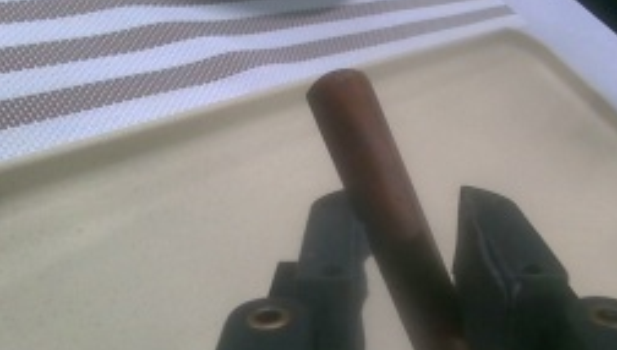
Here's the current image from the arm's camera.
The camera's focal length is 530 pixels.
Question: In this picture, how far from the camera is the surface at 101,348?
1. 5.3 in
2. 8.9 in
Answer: 1

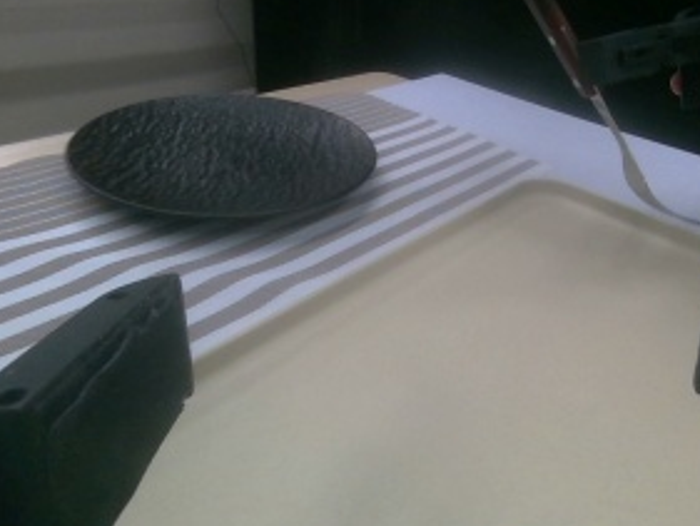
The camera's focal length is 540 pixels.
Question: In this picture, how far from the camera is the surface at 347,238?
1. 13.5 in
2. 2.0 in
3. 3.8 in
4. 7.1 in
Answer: 1

